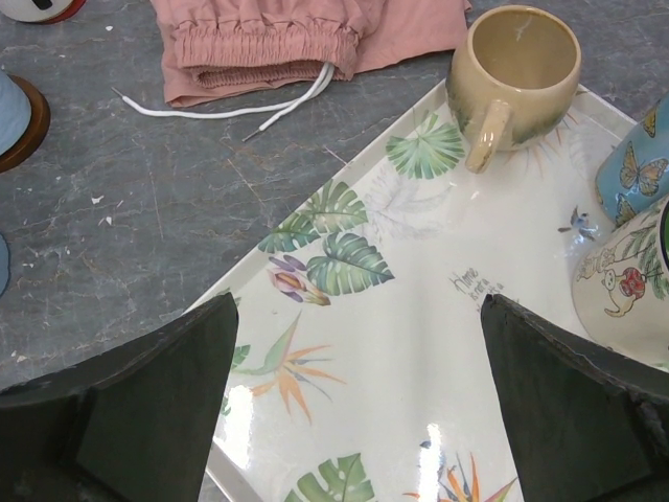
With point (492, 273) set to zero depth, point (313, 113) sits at 7.6 cm.
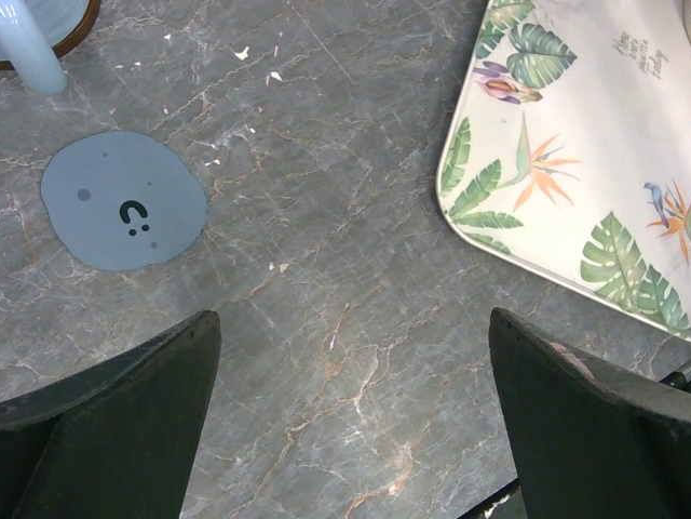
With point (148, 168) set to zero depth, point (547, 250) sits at 7.8 cm.
